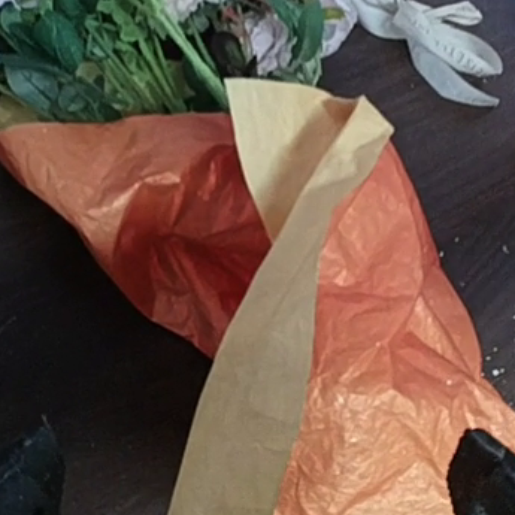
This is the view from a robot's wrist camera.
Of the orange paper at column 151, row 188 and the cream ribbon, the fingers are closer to the orange paper.
